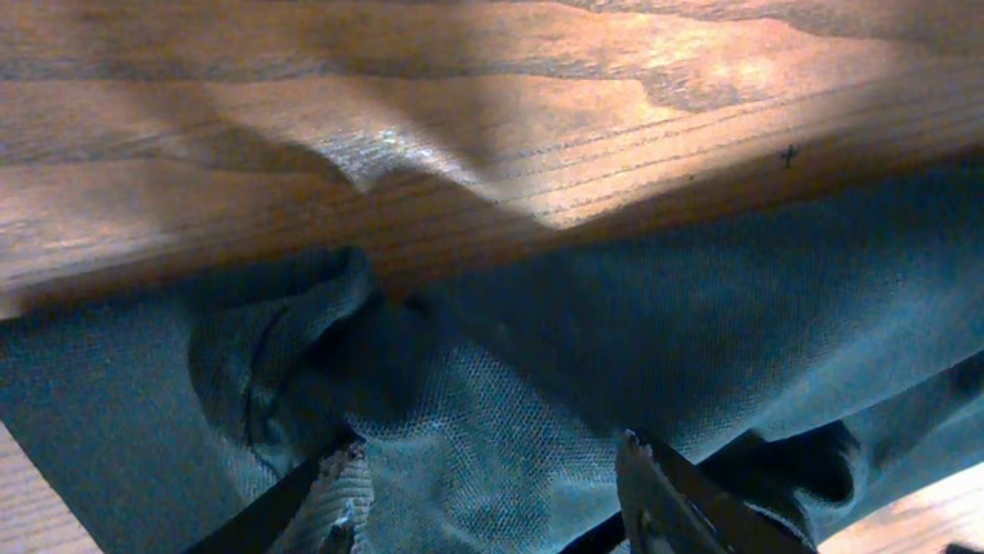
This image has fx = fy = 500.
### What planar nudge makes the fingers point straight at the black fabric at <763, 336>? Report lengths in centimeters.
right by 6.8 cm and up by 0.4 cm

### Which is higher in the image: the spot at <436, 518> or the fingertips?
the fingertips

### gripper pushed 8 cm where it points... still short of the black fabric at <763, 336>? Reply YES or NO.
NO

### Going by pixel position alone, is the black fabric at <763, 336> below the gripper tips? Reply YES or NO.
NO

